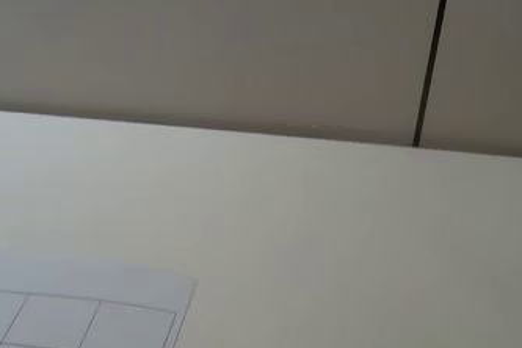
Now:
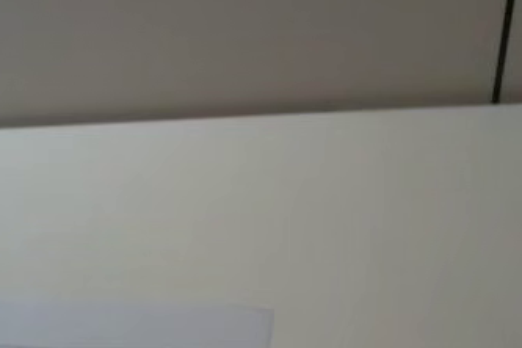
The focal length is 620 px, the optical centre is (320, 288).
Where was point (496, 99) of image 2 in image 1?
[416, 142]
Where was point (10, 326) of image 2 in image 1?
out of view
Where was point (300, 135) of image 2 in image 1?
[243, 147]
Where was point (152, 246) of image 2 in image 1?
[97, 217]
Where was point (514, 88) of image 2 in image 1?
[431, 135]
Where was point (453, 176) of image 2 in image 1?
[370, 195]
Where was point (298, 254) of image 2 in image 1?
[227, 238]
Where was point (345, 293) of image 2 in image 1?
[263, 273]
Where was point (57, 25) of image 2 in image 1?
[42, 21]
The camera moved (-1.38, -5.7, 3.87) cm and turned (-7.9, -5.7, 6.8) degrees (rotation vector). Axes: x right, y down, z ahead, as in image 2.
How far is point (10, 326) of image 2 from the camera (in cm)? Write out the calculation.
In image 1: out of view, so can't triangulate
Depth by eye ≈ 31.2 cm
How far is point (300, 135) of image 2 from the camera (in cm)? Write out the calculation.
In image 1: (243, 147)
Lens distortion: small
Without the rotation = (243, 147) rotated by (7.9, 5.7, -6.8) degrees = (281, 62)
Parallax in y = 62 − 135 = -73 px
Pixels from centre = 62 − 288 = -226 px
Depth = (focal length × move down − pixels from centre × move ahead) / parallax = (620 × (-5.7) − (-226) × 3.87) / (-73) = (-3534 − (-874.62)) / (-73) = -2659.38 / (-73) = 36.4 cm
